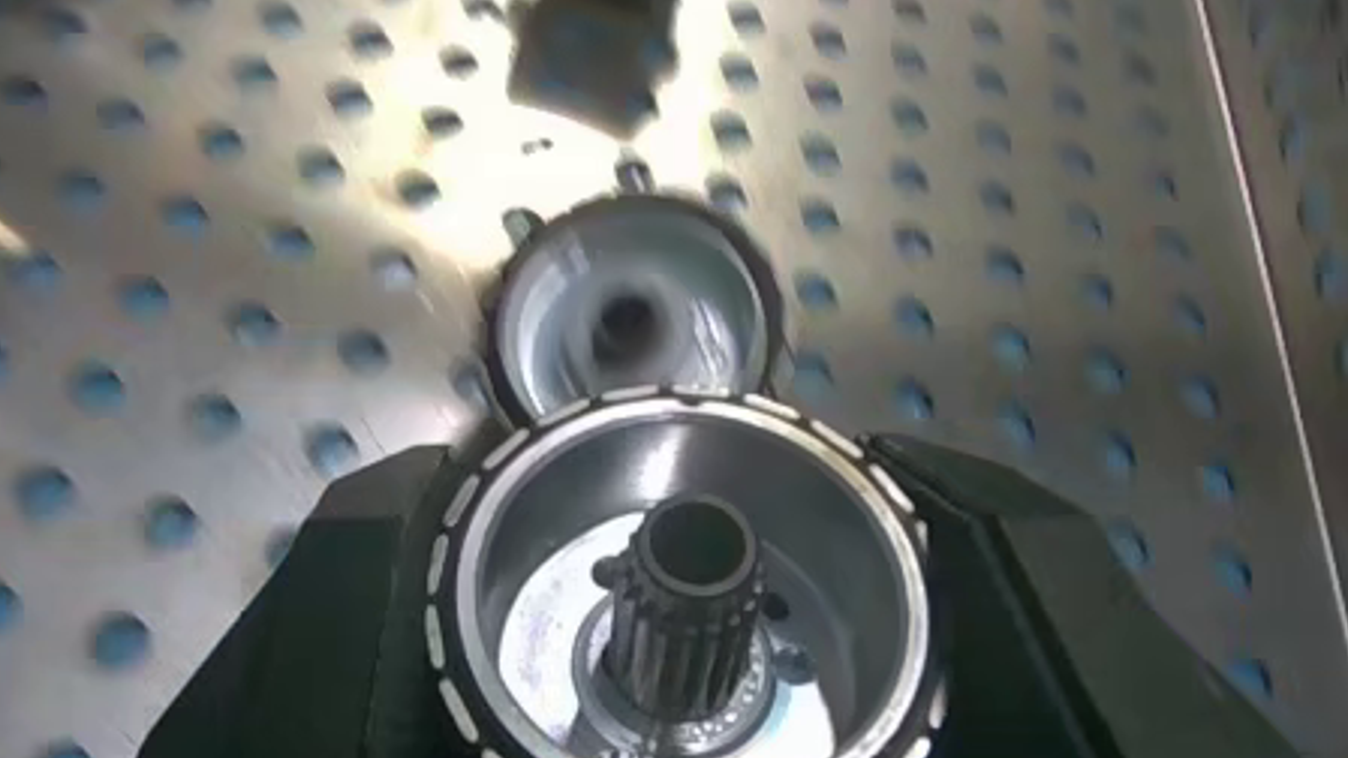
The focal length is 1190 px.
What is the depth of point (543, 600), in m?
0.094
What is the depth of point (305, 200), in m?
0.172
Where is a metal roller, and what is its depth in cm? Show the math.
Location: (678, 657)
Edge pixels: (442, 699), (933, 627)
Apparent span = √((933 − 442)² + (699 − 627)²) = 496 px
Physical span ≈ 3.5 cm
Depth = focal length × physical span / apparent span = 1190 × 3.5 / 496 = 8.4 cm
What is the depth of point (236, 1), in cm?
19.5
